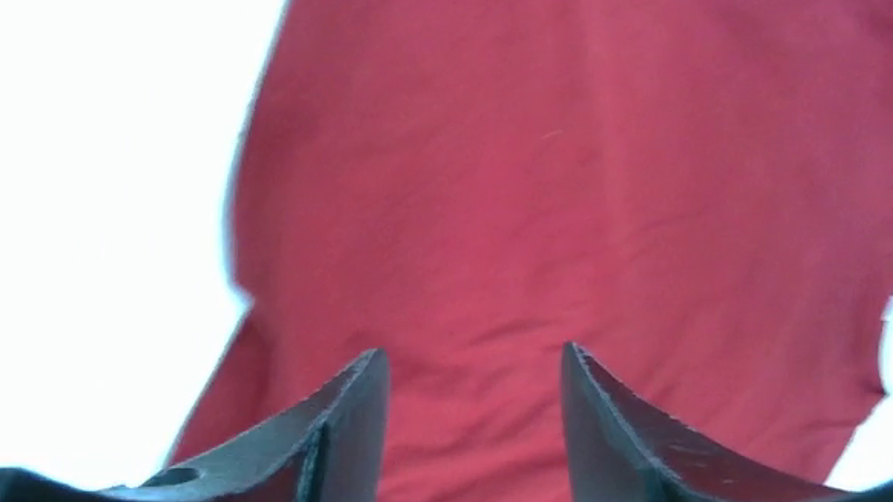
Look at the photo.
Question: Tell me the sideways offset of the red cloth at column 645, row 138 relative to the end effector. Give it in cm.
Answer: right 11.3 centimeters

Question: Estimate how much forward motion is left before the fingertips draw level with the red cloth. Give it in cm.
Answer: 24.8 centimeters

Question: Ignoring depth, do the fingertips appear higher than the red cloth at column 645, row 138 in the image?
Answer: no

